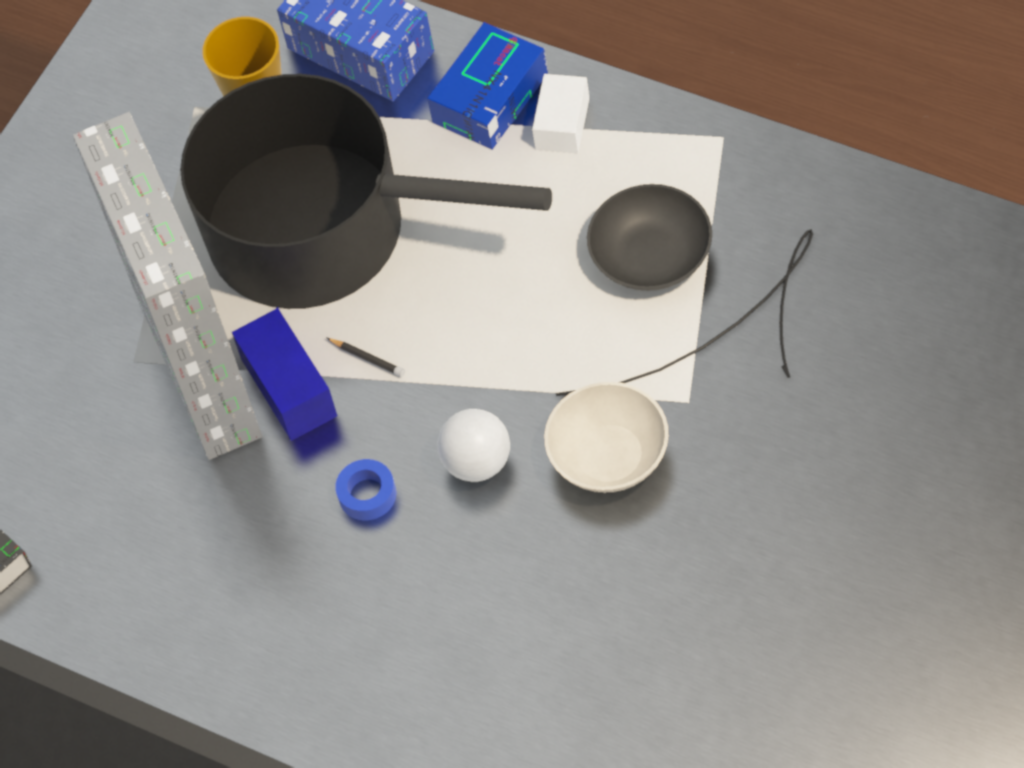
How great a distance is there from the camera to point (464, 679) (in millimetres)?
2630

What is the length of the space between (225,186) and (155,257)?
38.9 cm

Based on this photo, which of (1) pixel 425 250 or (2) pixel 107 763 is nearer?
(2) pixel 107 763

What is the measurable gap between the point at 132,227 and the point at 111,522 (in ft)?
1.070

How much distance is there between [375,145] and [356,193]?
0.188 ft

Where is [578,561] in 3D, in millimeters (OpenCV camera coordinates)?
(60, 161, 2678)

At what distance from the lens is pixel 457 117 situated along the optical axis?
2.904 meters

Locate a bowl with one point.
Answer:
(649, 236)

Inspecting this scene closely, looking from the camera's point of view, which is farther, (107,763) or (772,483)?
(772,483)

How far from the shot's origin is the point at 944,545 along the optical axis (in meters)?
2.648

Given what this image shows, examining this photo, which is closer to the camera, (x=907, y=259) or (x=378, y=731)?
(x=378, y=731)

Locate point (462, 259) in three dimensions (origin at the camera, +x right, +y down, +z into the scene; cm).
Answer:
(-4.8, -12.1, 285.7)

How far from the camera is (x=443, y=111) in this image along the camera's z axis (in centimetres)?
291.1

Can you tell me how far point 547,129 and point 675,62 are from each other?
90.3 cm

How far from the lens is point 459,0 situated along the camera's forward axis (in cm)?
383.9

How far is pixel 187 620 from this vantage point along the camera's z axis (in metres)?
2.689

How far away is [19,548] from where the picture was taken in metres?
2.709

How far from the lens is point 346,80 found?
9.789 ft
